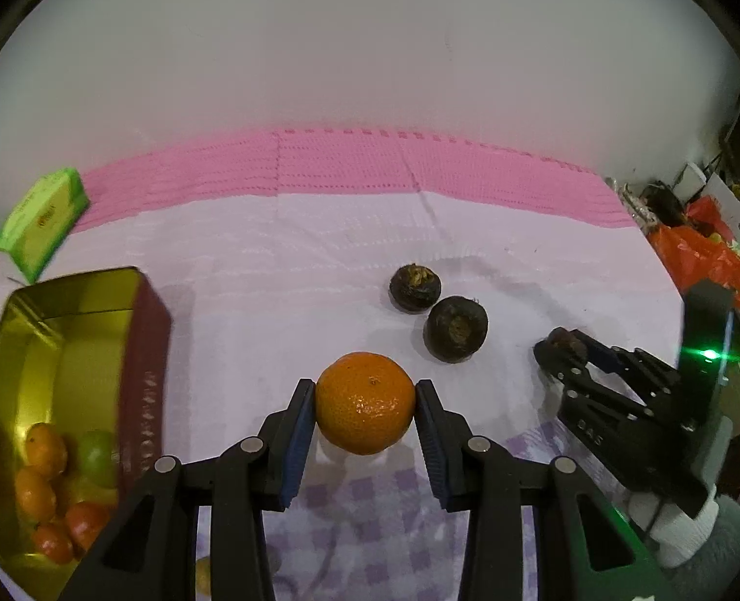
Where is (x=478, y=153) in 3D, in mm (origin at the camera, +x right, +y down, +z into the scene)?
(158, -216, 382)

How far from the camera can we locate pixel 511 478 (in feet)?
0.194

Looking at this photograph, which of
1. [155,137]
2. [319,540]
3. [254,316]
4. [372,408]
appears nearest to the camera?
[372,408]

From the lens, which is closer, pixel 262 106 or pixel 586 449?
pixel 586 449

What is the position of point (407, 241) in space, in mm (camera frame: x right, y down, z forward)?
(32, -50, 251)

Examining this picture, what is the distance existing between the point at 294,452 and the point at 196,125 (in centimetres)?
41.2

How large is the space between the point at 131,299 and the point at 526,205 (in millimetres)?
414

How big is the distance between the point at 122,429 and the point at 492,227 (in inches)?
13.43

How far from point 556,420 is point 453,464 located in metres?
0.164

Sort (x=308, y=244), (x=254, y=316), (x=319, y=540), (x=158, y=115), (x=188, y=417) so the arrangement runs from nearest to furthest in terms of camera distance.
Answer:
(x=319, y=540) < (x=188, y=417) < (x=254, y=316) < (x=308, y=244) < (x=158, y=115)

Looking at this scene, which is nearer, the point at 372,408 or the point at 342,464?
the point at 372,408

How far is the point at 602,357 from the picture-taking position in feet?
0.600

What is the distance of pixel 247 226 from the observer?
0.238 metres

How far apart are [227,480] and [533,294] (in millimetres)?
263

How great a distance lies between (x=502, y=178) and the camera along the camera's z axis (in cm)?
35.8

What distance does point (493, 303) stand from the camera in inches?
8.95

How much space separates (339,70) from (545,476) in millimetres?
415

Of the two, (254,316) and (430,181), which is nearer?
(254,316)

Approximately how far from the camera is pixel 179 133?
0.298 metres

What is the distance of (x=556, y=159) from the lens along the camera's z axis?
437mm

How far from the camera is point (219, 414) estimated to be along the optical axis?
0.151 metres

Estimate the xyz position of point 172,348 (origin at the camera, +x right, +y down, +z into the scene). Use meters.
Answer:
(-0.132, 0.031, 0.168)

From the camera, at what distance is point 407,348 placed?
197mm
